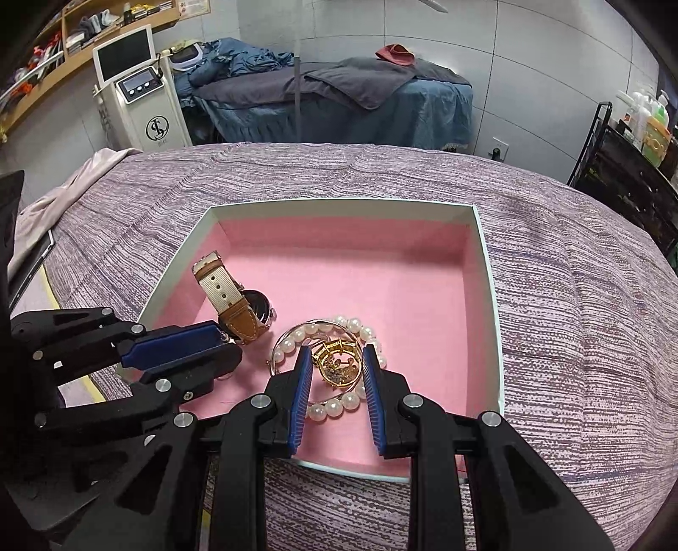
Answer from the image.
**How far from the camera would you say the box seen at [487, 271] is? Tell me briefly.**
4.3 in or so.

**Does point [332, 308] appear closer to the camera than the bed seen at [339, 102] in this picture?**
Yes

**Is point [237, 266] nearer than 6 in to the camera or not?**
No

**Range to point [450, 193]? Tell me briefly.**
That's 8.9 in.

**Camera distance of point [185, 341]? Tell me briefly.**
That's 4.5 in.

**I want to know how far point [140, 389] is from the camera. Tell me briefly.**
Roughly 3.0 in from the viewpoint.

**Camera distance of point [287, 364]? Tell me briefly.**
Close to 5.8 in.

